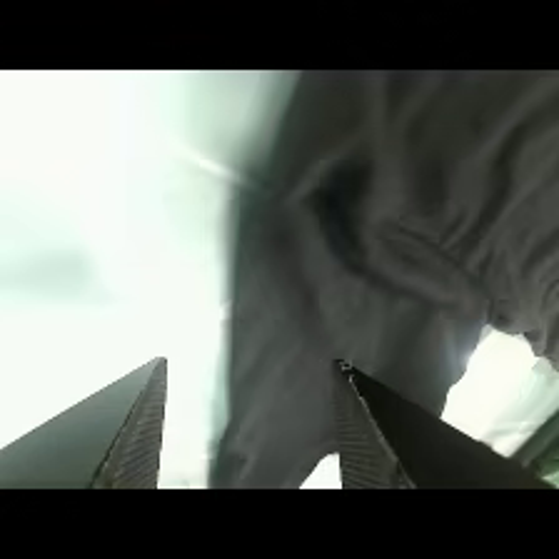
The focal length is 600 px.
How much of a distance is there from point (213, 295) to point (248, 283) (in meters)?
0.015

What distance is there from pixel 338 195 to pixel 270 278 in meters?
0.038

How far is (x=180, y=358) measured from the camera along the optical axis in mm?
215

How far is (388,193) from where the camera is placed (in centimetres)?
23.0

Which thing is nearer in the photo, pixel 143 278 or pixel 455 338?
pixel 143 278

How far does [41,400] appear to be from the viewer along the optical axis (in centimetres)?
18.7

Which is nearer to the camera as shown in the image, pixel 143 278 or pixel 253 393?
pixel 143 278

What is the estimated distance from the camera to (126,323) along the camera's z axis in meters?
0.186

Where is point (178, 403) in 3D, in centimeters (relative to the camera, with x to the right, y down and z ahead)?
(-3.2, 4.4, 23.3)

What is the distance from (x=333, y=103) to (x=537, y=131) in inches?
5.36

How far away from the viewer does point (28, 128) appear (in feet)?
0.424

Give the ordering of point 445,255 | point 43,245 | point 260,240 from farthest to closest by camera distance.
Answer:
1. point 445,255
2. point 260,240
3. point 43,245

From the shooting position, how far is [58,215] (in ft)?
0.483

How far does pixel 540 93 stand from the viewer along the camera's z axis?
249 millimetres

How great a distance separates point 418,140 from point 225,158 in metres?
0.087

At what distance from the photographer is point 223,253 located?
7.61 inches

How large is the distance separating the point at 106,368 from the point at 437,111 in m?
0.146

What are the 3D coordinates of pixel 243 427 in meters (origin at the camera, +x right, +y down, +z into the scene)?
(-0.008, 0.065, 0.280)

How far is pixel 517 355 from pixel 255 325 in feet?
1.157

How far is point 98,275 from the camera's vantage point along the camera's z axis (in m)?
0.167

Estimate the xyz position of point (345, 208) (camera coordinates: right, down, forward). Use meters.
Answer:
(0.031, -0.030, 0.219)

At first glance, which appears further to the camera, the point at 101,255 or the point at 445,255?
the point at 445,255

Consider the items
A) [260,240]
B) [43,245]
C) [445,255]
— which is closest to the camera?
[43,245]
